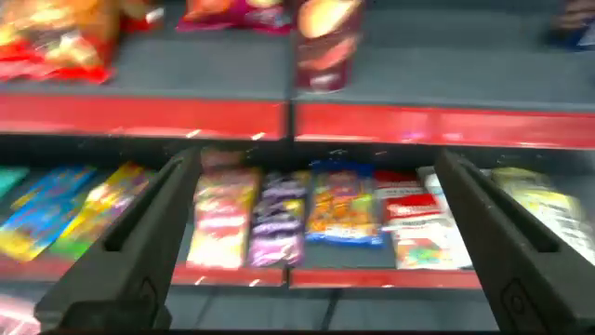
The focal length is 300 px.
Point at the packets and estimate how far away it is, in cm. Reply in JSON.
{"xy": [278, 219], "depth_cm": 68.5}
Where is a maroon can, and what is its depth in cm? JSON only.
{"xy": [327, 42], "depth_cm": 29.6}
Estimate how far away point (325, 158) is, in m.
0.79
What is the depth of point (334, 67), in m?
0.31
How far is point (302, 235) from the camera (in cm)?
66.3
